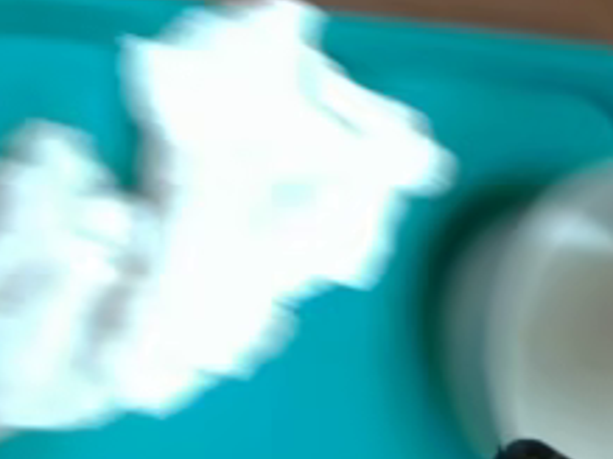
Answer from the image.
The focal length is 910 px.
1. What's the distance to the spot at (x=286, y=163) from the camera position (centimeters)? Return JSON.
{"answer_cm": 29.2}
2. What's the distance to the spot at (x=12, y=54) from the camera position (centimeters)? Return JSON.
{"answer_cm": 25.5}
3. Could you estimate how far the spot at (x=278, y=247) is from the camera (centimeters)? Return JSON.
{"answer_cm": 28.6}
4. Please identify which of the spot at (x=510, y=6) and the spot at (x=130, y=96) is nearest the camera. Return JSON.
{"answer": "spot at (x=130, y=96)"}
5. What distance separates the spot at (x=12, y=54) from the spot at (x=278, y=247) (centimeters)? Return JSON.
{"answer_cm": 10.0}
